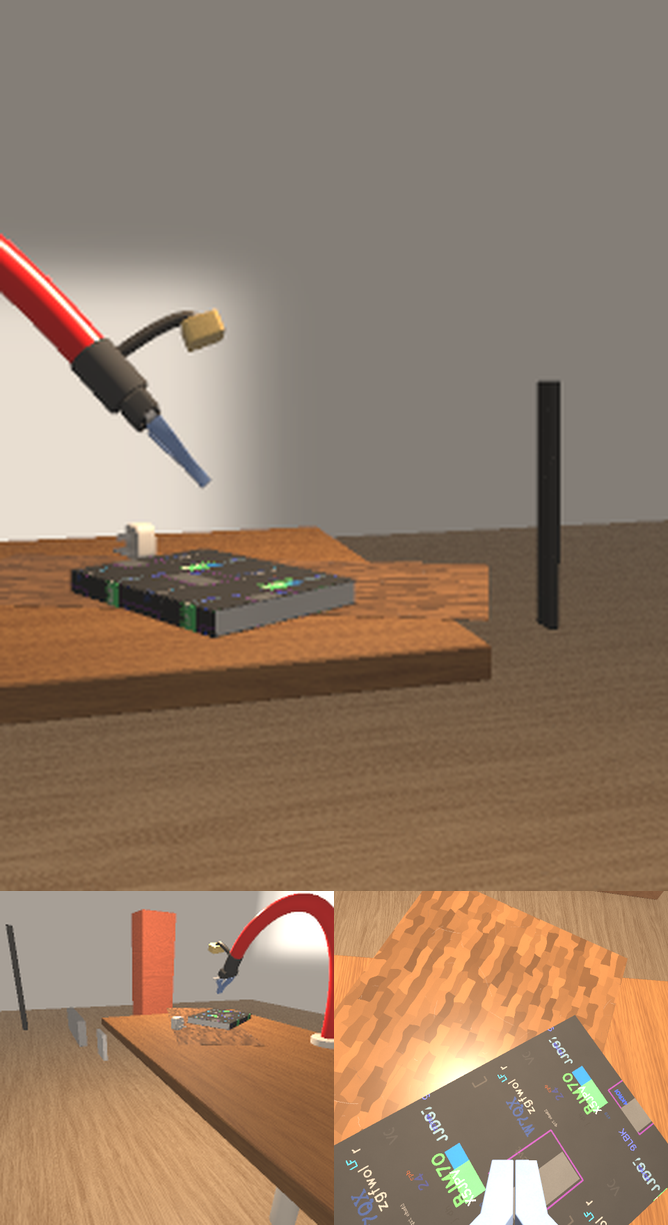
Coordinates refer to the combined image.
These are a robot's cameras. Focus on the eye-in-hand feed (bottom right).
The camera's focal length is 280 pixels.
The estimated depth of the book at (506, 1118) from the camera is 22.1 centimetres.
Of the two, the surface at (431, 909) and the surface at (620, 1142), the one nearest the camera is the surface at (620, 1142).
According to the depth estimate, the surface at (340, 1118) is 22.6 centimetres from the camera.
